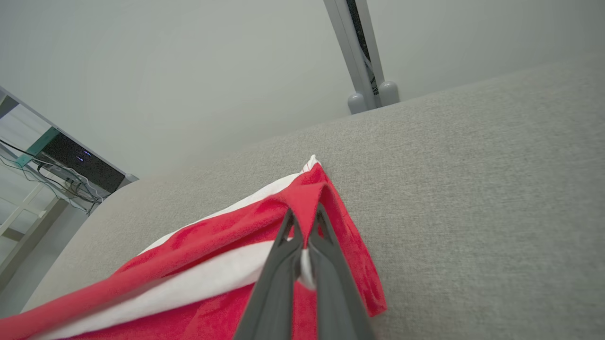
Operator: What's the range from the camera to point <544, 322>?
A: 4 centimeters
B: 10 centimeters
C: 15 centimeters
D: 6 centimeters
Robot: B
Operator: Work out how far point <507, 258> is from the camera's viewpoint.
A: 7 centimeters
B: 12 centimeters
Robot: B
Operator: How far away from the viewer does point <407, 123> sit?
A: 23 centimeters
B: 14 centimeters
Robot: A
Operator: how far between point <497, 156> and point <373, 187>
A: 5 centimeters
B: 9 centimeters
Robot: B
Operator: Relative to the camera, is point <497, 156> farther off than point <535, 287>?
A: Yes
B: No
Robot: A
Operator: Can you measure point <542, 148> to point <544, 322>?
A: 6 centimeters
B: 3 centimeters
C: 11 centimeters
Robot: C
